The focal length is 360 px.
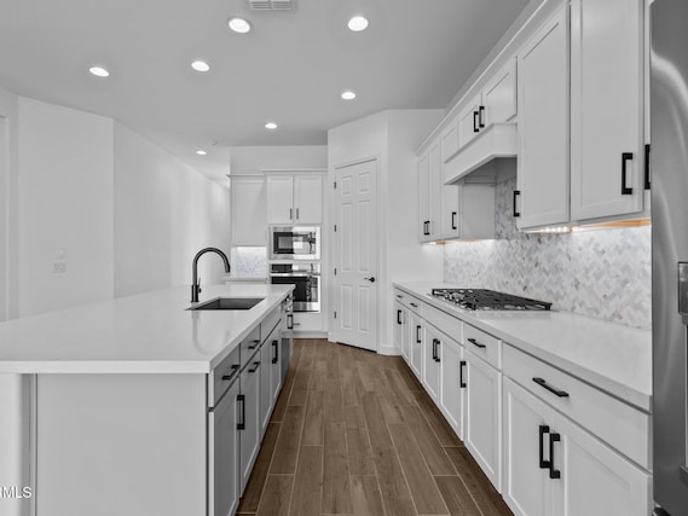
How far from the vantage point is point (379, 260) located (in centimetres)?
453

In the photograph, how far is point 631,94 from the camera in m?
1.28

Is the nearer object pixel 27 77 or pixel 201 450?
pixel 201 450

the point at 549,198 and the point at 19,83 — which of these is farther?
the point at 19,83

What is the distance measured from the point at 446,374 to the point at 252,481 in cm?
134

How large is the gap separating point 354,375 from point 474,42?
3.25 m

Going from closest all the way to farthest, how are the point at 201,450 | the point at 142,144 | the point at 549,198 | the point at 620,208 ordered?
the point at 201,450, the point at 620,208, the point at 549,198, the point at 142,144

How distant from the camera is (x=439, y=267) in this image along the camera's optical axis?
14.8 ft

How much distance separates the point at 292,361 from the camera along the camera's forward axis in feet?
13.5

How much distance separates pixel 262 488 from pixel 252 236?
15.0 feet

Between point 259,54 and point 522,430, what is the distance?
11.3 ft

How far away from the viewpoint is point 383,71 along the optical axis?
3.58 metres

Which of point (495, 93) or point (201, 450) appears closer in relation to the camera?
point (201, 450)

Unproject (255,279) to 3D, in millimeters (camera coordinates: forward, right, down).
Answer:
(5667, -1412, 346)

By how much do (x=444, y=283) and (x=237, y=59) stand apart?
3193 mm

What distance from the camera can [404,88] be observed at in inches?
156

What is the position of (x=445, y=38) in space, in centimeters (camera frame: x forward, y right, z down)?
(304, 85, -185)

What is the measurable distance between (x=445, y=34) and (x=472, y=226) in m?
1.60

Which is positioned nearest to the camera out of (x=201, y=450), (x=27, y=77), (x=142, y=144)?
(x=201, y=450)

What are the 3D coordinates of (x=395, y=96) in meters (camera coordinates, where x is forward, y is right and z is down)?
(4.13, 0.59, -1.85)

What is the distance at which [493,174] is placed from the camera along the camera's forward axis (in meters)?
2.89

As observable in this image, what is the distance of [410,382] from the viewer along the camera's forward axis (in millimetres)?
3475

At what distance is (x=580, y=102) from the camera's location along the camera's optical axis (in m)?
1.55
